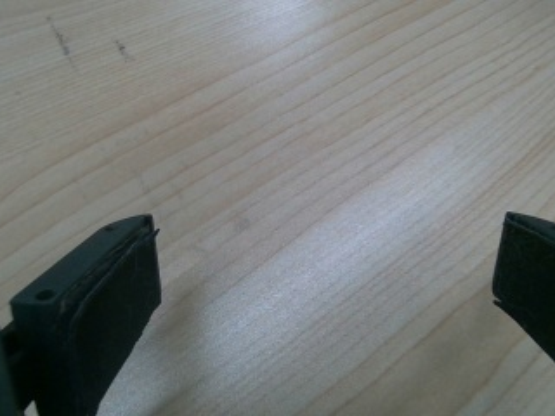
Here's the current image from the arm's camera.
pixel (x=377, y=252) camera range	4.9 in.
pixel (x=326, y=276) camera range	4.7 in.
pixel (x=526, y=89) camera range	6.2 in.
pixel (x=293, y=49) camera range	6.6 in.
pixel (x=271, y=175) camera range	5.4 in.
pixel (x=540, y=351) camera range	4.3 in.
